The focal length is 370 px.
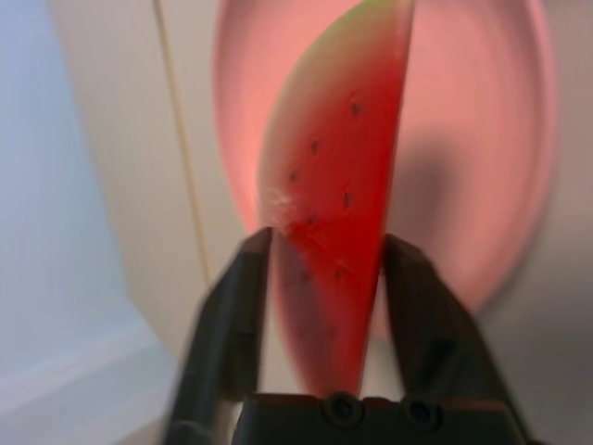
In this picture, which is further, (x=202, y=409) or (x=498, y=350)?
(x=498, y=350)

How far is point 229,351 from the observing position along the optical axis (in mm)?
78

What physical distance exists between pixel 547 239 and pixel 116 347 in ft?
2.802

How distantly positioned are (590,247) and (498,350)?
0.057m

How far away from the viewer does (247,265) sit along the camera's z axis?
99 millimetres

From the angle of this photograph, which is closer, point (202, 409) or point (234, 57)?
point (202, 409)

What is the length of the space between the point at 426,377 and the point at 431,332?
12 mm

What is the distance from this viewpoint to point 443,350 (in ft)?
0.269

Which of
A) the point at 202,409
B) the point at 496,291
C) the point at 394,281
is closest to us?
the point at 202,409

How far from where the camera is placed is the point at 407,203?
165 millimetres

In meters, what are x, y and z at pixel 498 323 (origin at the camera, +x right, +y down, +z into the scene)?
(0.083, 0.041, 0.150)

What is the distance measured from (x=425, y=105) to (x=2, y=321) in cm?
79.8

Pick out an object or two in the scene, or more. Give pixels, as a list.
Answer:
- red watermelon wedge (334, 177)

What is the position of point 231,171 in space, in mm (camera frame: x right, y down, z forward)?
(-43, -35, 239)

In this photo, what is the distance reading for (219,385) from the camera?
7.1 centimetres

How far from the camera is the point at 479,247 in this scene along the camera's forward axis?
5.65 inches

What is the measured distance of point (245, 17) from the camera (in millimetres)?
187

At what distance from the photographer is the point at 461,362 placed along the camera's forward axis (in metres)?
0.078
